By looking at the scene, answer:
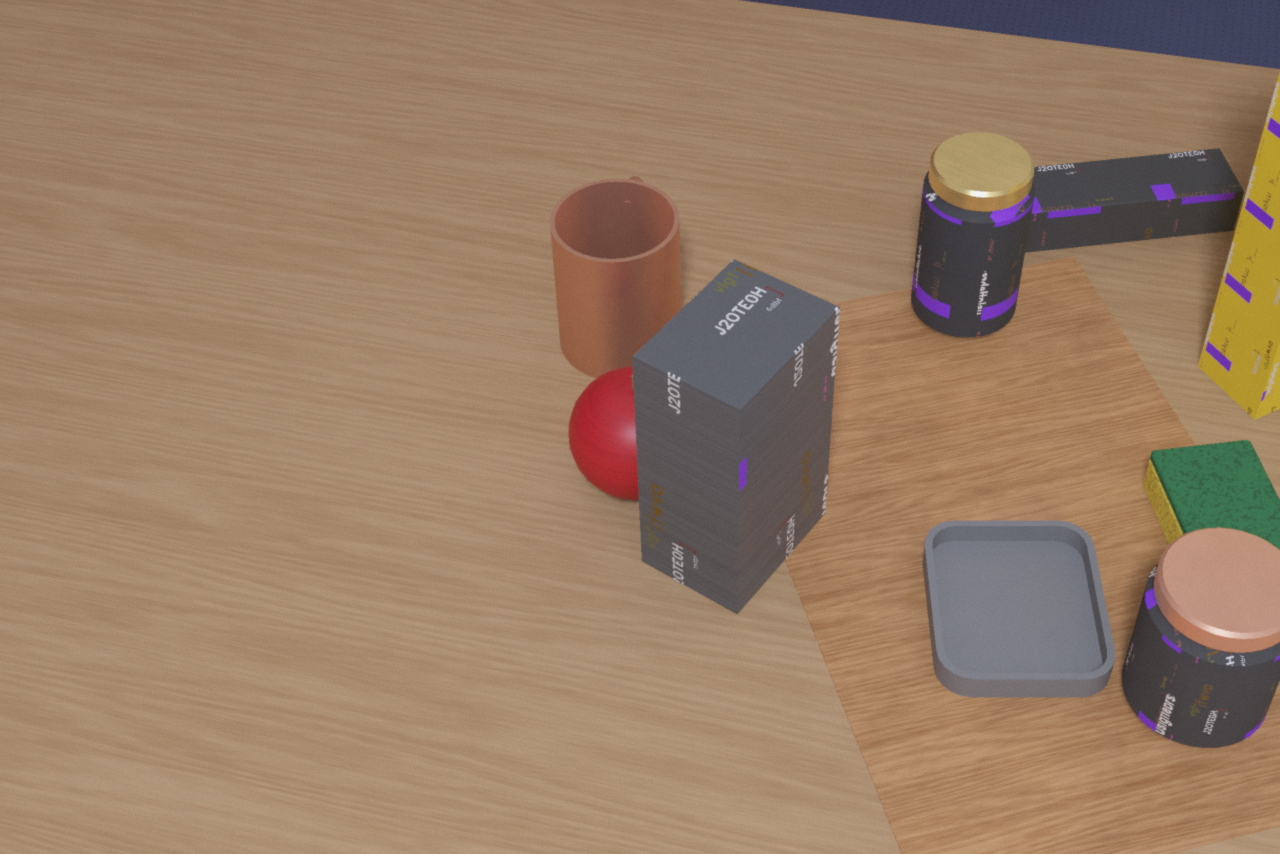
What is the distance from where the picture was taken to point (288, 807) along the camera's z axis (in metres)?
0.916

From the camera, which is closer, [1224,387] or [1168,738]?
[1168,738]

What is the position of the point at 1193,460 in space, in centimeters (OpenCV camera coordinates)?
(31.9, 1.9, 102.1)

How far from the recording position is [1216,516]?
39.04 inches

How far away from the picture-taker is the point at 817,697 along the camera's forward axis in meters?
0.953

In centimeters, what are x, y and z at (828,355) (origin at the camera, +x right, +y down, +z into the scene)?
(10.0, -3.8, 93.7)

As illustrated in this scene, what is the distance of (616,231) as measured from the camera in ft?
3.717

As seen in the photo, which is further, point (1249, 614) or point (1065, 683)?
point (1065, 683)

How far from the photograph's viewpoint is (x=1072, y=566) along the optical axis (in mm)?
1005

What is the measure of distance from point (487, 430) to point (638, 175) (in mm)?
265

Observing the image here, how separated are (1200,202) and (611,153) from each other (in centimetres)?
41.1

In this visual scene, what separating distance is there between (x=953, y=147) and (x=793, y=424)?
24.8 cm

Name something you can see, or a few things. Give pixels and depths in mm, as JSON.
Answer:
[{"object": "tray", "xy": [1016, 609], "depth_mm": 985}]

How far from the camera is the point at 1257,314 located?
1.045 meters

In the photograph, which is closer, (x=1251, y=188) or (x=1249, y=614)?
(x=1249, y=614)

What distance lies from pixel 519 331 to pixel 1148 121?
19.52 inches

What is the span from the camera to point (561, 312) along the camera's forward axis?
3.646 ft

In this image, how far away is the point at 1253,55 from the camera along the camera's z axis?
8.568 feet
